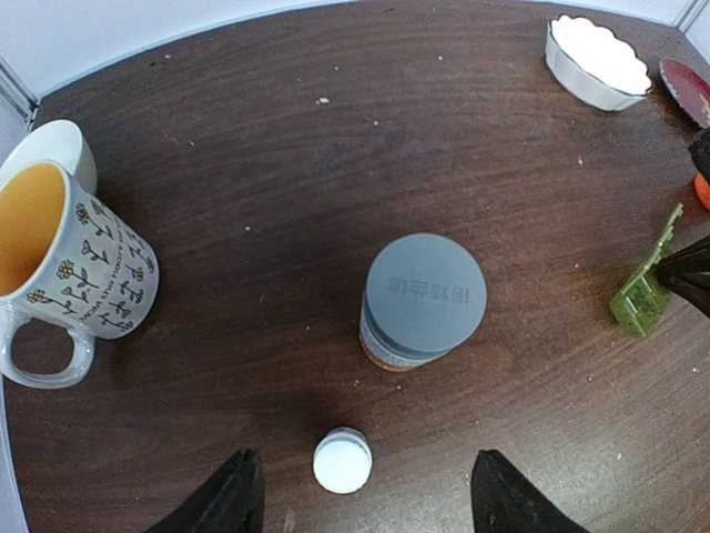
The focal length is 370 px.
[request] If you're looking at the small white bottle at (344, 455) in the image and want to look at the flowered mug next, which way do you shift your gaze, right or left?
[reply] left
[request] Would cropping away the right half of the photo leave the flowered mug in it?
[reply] yes
